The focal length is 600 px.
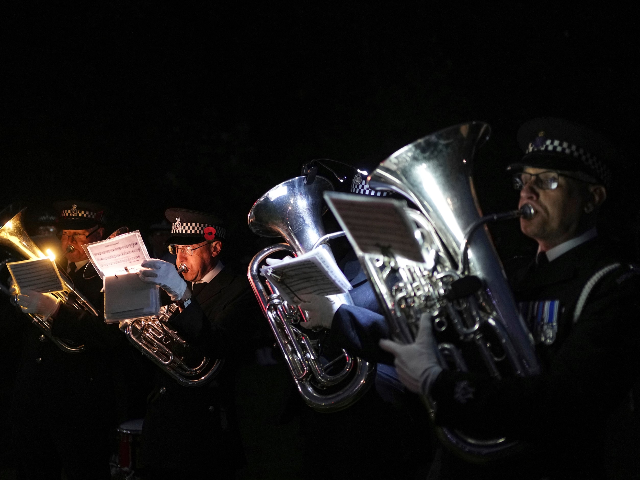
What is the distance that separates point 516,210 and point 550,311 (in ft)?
1.21

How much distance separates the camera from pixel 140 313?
130 inches

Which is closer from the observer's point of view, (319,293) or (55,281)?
(319,293)

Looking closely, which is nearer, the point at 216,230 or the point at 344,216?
the point at 344,216

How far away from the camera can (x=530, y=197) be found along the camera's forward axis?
86.4 inches

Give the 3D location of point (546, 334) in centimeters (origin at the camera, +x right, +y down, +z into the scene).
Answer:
(76, 32, 202)

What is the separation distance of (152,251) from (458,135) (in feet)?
18.7

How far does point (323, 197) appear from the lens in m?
3.40

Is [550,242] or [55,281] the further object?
[55,281]

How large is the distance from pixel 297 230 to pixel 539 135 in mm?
1372

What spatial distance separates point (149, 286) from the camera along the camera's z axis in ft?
11.0

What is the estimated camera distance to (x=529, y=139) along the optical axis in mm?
2325

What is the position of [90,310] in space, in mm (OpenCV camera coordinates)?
(-1571, 480, 4070)

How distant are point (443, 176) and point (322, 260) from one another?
685 mm

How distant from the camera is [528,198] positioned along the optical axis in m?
2.20

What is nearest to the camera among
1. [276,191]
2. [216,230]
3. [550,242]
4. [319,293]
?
[550,242]

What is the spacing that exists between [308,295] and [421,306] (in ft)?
2.76

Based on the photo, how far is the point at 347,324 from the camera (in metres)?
2.58

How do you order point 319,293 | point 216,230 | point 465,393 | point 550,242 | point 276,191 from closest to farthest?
point 465,393, point 550,242, point 319,293, point 276,191, point 216,230

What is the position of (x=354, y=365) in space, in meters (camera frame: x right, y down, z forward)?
(0.17, 0.63, 3.00)

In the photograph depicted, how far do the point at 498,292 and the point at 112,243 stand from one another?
221cm

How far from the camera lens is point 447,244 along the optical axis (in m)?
2.05

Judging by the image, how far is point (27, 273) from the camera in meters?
3.89
